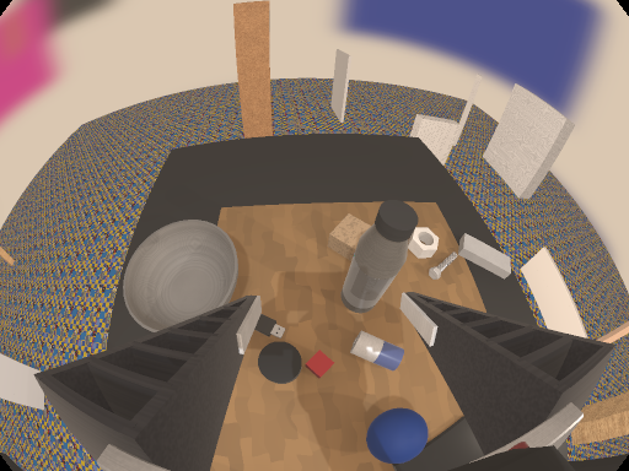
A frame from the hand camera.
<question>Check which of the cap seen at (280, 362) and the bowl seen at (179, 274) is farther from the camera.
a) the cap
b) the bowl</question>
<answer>b)</answer>
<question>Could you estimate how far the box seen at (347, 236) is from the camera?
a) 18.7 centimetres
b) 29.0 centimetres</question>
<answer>b)</answer>
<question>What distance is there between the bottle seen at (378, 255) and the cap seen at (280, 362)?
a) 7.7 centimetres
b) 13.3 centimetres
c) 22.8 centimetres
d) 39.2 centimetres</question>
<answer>b)</answer>
